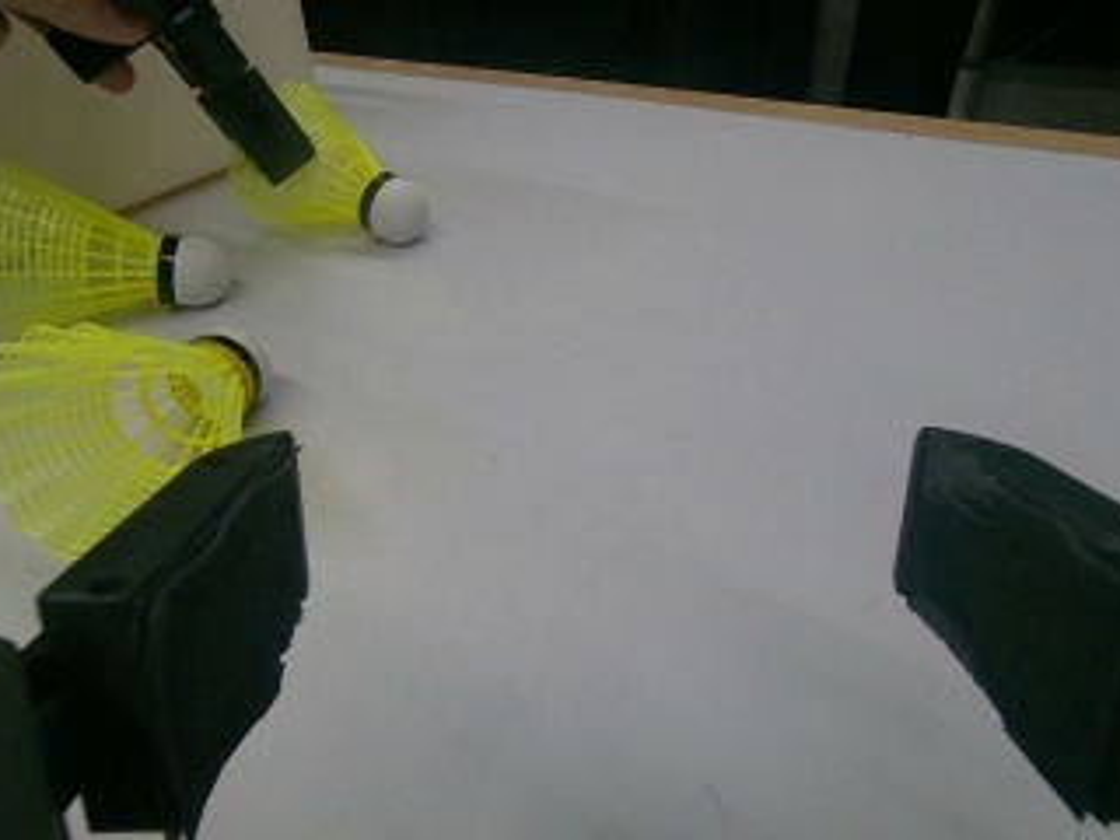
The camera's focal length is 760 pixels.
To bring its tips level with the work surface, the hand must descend 6.5 cm.
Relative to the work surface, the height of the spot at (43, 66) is 7.4 cm.
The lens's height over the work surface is 13.9 cm.
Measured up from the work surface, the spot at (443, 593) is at 0.0 cm.
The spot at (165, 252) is 2.5 cm above the work surface.
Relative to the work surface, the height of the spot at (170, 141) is 2.8 cm.
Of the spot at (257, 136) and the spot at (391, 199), the spot at (391, 199) is lower.
